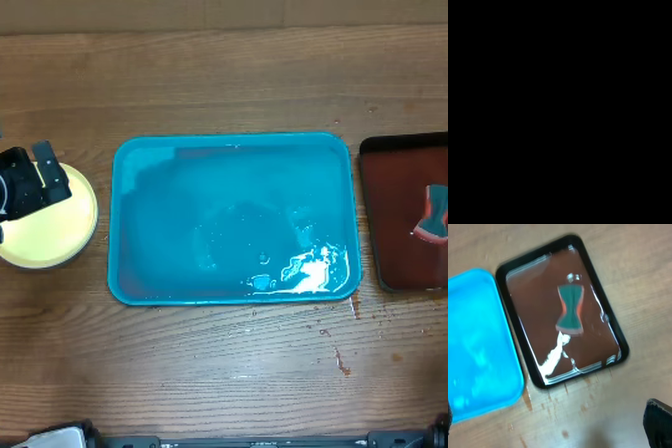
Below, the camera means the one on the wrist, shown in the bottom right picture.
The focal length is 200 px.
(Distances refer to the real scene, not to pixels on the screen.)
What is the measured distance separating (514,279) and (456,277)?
14.0 centimetres

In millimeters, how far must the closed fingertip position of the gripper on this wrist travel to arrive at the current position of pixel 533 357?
327

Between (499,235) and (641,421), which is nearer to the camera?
(641,421)

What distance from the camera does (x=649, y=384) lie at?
15.27 inches

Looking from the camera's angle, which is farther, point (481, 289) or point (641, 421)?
point (481, 289)

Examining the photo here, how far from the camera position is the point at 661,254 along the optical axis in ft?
1.340

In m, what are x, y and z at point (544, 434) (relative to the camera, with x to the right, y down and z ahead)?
(-0.031, 0.197, 0.401)

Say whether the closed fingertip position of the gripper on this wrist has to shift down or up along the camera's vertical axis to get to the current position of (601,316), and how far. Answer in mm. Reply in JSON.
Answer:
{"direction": "up", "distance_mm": 74}

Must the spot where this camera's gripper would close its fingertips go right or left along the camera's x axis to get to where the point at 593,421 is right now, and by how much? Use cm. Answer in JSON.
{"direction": "right", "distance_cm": 7.1}

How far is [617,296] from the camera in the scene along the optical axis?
411 millimetres

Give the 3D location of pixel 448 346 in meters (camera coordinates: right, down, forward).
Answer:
(-0.253, 0.025, 0.443)

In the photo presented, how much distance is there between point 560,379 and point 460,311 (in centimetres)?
27.4

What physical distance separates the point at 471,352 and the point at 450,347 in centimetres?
5.3

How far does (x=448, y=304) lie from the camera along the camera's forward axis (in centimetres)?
45.3

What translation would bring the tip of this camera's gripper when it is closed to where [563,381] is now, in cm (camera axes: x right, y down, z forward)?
(1.4, 5.7, 31.2)

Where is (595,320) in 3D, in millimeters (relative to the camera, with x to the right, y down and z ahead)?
(70, -31, 410)

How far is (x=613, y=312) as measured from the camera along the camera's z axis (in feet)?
1.337

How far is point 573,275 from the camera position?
0.423 meters

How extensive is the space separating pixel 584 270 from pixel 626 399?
10.54 inches

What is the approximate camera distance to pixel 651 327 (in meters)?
0.397

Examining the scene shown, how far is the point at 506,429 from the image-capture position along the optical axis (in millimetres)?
411

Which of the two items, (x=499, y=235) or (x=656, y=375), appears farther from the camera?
(x=499, y=235)

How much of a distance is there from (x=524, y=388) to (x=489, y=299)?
21.1cm

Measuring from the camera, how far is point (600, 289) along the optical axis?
1.357ft

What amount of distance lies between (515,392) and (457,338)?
18.0cm
